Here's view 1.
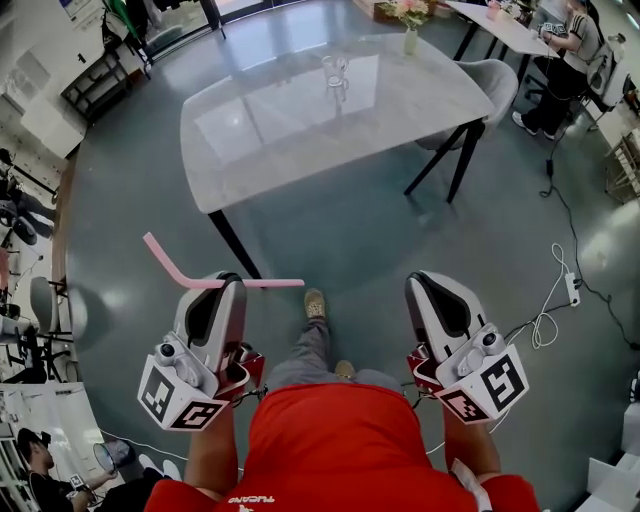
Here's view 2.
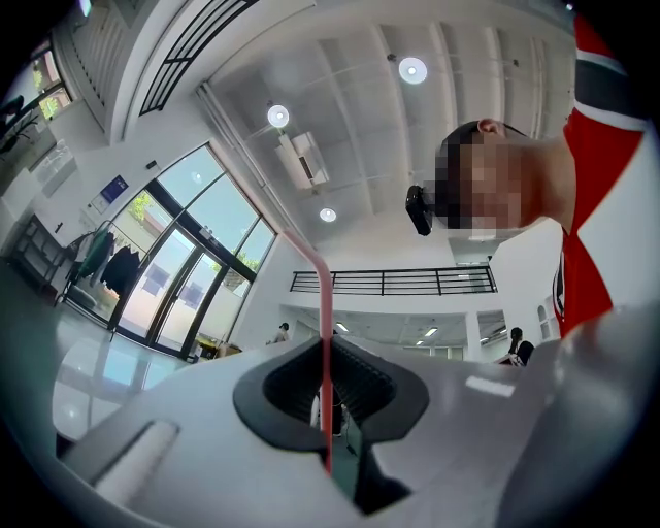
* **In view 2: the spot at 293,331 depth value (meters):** 5.53
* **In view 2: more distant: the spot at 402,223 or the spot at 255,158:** spot at 402,223
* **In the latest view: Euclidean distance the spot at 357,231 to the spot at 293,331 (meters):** 4.51
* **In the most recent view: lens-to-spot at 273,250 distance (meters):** 4.83
